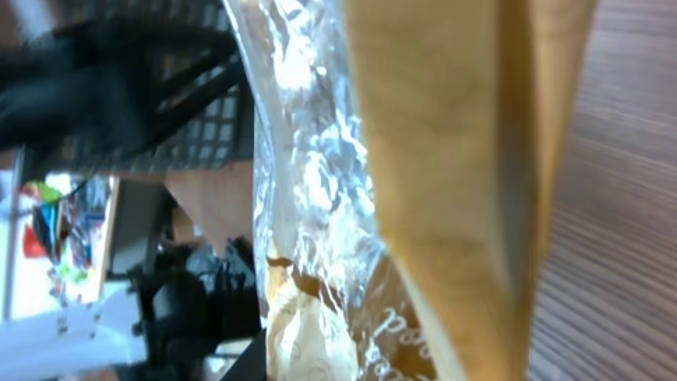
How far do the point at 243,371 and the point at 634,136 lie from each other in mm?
269

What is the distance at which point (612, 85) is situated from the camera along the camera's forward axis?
0.878 feet

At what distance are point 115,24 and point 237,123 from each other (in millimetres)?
382

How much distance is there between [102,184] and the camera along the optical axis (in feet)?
6.004

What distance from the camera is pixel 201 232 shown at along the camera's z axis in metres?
0.797

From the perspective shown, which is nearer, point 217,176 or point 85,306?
point 85,306

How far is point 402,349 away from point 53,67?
0.244m

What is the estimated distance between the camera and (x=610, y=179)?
0.873 ft

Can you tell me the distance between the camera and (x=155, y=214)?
232.1 cm

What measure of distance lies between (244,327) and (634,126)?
0.404m

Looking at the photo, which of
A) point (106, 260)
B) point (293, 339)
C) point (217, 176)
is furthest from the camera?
point (106, 260)

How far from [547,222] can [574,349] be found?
0.080 m

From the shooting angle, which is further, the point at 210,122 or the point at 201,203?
the point at 201,203

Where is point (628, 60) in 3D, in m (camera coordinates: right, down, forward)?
(0.171, -0.076, 0.261)

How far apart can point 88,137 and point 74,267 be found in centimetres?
210.7

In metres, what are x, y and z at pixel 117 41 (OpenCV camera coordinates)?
(-0.109, -0.074, 0.223)

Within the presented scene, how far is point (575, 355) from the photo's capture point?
27.8 cm

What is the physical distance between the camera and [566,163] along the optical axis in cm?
28.8

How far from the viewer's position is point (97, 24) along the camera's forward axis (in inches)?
8.95

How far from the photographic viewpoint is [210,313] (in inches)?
18.48

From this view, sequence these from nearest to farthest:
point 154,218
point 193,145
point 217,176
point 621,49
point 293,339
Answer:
1. point 293,339
2. point 621,49
3. point 193,145
4. point 217,176
5. point 154,218

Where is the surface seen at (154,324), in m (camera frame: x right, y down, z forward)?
(-0.177, 0.129, 0.438)

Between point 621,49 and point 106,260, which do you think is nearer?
point 621,49
